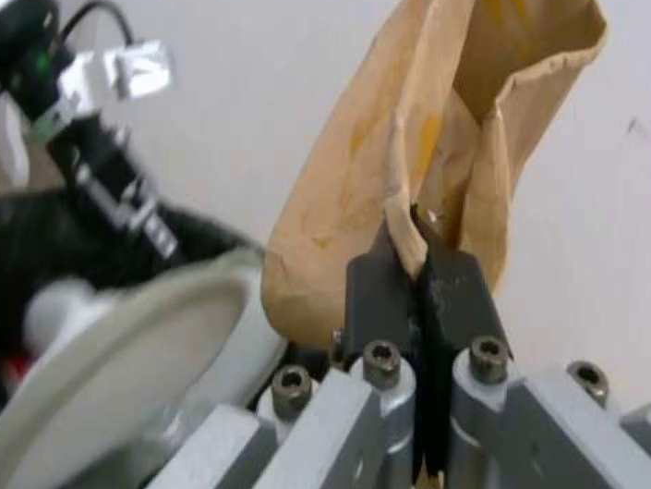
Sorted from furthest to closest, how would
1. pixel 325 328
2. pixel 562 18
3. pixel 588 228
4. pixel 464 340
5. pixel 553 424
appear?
pixel 588 228 → pixel 562 18 → pixel 325 328 → pixel 464 340 → pixel 553 424

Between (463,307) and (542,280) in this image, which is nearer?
(463,307)

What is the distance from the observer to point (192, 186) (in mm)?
873

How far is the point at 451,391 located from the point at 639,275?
542mm

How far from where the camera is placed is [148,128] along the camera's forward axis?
934 mm

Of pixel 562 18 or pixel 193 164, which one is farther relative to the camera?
pixel 193 164

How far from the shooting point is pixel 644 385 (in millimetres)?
502

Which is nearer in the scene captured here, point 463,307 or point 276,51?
point 463,307

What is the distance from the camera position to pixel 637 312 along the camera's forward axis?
1.661 feet

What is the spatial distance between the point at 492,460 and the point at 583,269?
0.535 metres

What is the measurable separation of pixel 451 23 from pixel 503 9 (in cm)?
5.9

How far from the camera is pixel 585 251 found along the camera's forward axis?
53.4 centimetres

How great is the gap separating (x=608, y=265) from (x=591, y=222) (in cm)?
4.5

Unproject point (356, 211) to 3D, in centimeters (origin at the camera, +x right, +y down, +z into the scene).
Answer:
(1.0, -0.8, 14.1)

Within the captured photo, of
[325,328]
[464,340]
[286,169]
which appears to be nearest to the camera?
[464,340]

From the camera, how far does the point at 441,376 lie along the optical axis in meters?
0.096

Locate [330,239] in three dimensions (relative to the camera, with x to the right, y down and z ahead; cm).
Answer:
(0.2, -0.1, 14.2)

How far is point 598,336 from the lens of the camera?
527 millimetres

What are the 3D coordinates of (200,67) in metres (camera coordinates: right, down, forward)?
(-0.230, -0.248, 0.862)

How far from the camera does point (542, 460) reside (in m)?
0.072

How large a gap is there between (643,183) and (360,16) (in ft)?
1.406

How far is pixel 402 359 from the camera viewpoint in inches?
3.69

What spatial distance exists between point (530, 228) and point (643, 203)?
12.9cm
